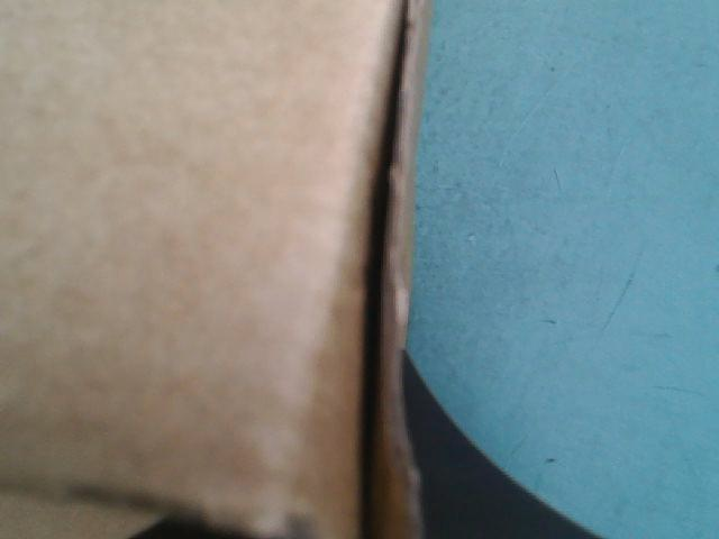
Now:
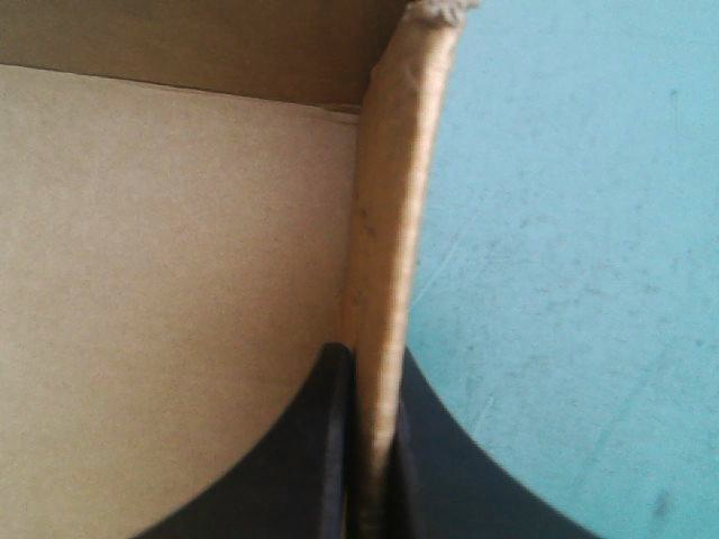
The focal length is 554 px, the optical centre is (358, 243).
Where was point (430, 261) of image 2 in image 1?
[559, 72]
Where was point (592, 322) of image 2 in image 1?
[678, 103]
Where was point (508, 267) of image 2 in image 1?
[613, 73]
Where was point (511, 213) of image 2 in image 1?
[610, 42]
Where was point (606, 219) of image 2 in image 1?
[675, 41]
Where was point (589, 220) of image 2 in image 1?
[664, 42]
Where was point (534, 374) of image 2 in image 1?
[642, 137]
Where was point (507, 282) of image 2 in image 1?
[613, 82]
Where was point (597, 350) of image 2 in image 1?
[685, 120]
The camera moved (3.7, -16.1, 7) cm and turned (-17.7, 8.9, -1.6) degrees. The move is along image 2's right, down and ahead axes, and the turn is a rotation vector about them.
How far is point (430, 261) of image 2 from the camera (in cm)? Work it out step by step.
Match in image 1: (559, 72)
Lens distortion: small
Corrected for the turn = (559, 72) rotated by (17.7, -8.9, 1.6) degrees = (496, -123)
Parallax in y = -123 - 261 = -384 px
Pixels from centre = -123 - 243 = -366 px
Depth = (focal length * move down - pixels from centre * move ahead) / parallax = (554 * (-16.1) - (-366) * 7) / (-384) = (-8919.4 - (-2562)) / (-384) = -6357.4 / (-384) = 16.6 cm
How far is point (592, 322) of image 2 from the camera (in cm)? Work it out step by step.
Match in image 1: (678, 103)
Lens distortion: small
Corrected for the turn = (678, 103) rotated by (17.7, -8.9, 1.6) degrees = (611, -72)
Parallax in y = -72 - 322 = -394 px
Pixels from centre = -72 - 243 = -315 px
Depth = (focal length * move down - pixels from centre * move ahead) / parallax = (554 * (-16.1) - (-315) * 7) / (-394) = (-8919.4 - (-2205)) / (-394) = -6714.4 / (-394) = 17.0 cm
